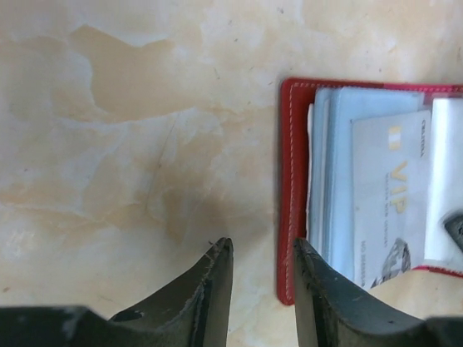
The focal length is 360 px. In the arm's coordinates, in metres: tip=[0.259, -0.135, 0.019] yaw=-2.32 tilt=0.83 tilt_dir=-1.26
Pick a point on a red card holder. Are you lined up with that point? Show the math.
Red card holder: at (297, 89)
Where the gripper would land if lowered vertically: (249, 240)
Gap right in the picture ~ 0.019 m
Gap up in the picture ~ 0.064 m
Picture right, in the arm's axes = (cos(yaw), sin(yaw)) = (cos(-2.32), sin(-2.32)) = (-0.681, -0.732)
Picture up, in the arm's axes = (-sin(yaw), cos(yaw)) = (0.732, -0.681)
Move = gap right * picture right + gap up * picture up = 0.019 * (-0.681, -0.732) + 0.064 * (0.732, -0.681) = (0.034, -0.057) m
Goal = tip + move = (0.259, -0.135) + (0.034, -0.057) = (0.293, -0.192) m
Length of the move = sqrt(0.034**2 + (-0.057)**2) = 0.066 m
Lined up (within 0.02 m)? 0.066 >= 0.02, so no
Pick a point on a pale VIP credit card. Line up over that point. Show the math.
Pale VIP credit card: at (391, 137)
Where the gripper would land if lowered vertically: (249, 240)
Gap right in the picture ~ 0.065 m
Gap up in the picture ~ 0.044 m
Picture right, in the arm's axes = (cos(yaw), sin(yaw)) = (cos(-2.32), sin(-2.32)) = (-0.681, -0.732)
Picture up, in the arm's axes = (-sin(yaw), cos(yaw)) = (0.732, -0.681)
Move = gap right * picture right + gap up * picture up = 0.065 * (-0.681, -0.732) + 0.044 * (0.732, -0.681) = (-0.012, -0.078) m
Goal = tip + move = (0.259, -0.135) + (-0.012, -0.078) = (0.247, -0.213) m
Length of the move = sqrt((-0.012)**2 + (-0.078)**2) = 0.079 m
Lined up before moving (within 0.02 m)? 0.079 >= 0.02, so no
